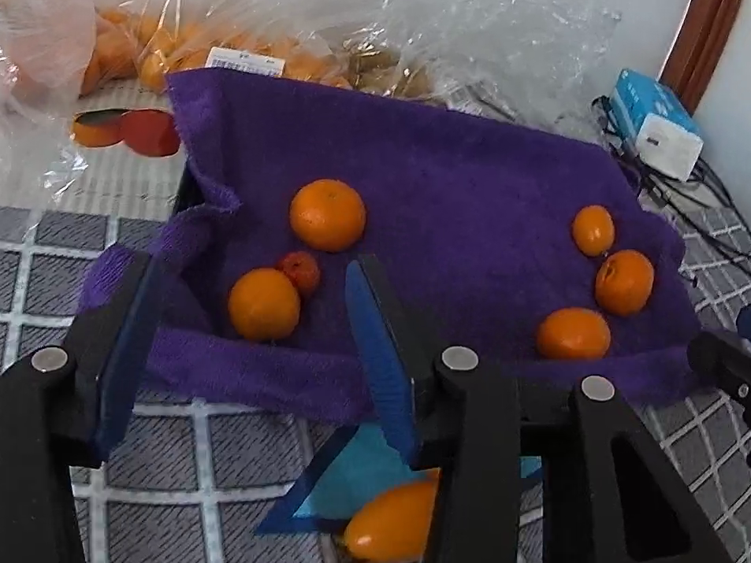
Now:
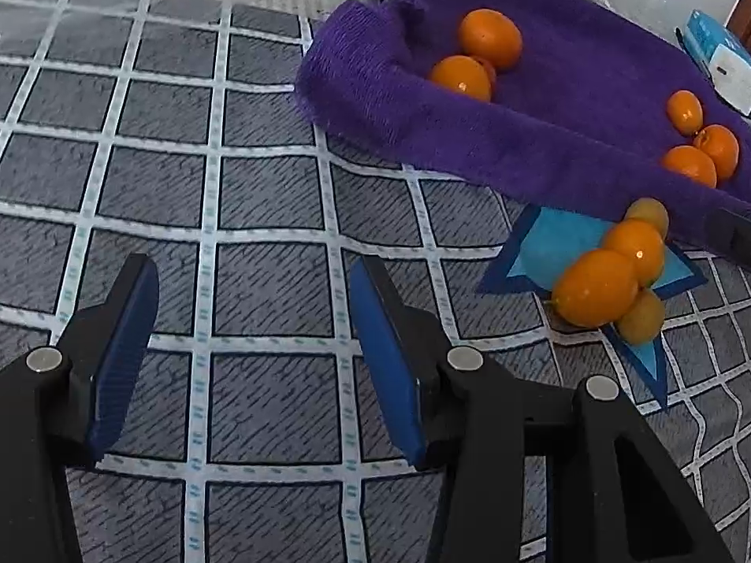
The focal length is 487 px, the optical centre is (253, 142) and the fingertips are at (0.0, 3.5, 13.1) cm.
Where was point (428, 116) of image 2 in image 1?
[198, 367]
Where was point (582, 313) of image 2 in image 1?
[376, 553]
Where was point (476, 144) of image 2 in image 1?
[265, 385]
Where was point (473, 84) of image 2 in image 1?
[270, 307]
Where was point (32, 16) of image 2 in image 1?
out of view
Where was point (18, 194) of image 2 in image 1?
out of view
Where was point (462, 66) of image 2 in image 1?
[263, 284]
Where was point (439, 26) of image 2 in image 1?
[267, 208]
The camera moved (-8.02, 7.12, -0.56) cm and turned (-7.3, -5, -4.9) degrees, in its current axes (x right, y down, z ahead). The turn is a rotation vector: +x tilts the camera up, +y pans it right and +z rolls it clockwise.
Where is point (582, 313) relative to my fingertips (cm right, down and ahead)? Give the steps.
Match in image 1: (376, 553)
Lens distortion: too large to triangulate
Depth ≈ 14.2 cm
Right of the camera ≈ 12.2 cm
Down from the camera ≈ 6.4 cm
From the fingertips = (right, down, depth) − fingertips = (12.2, 6.4, 14.2) − (0.0, 3.5, 13.1) = (12.2, 2.9, 1.1) cm
Is that point where the fingertips would close? no
